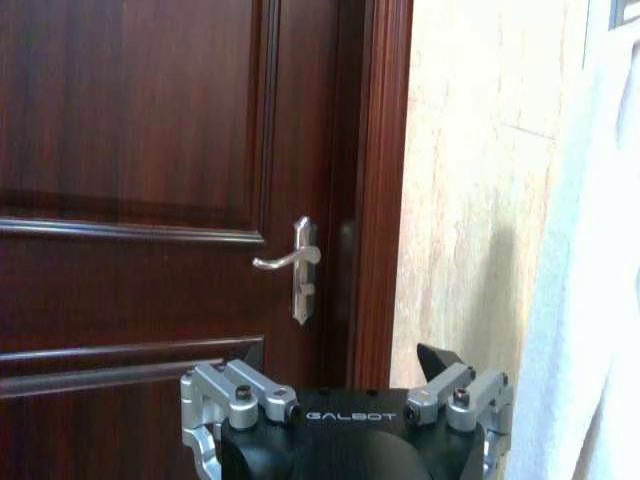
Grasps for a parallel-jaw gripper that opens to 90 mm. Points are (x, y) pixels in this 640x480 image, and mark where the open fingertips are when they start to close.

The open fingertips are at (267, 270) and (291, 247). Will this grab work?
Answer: No

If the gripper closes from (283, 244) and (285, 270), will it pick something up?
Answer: Yes

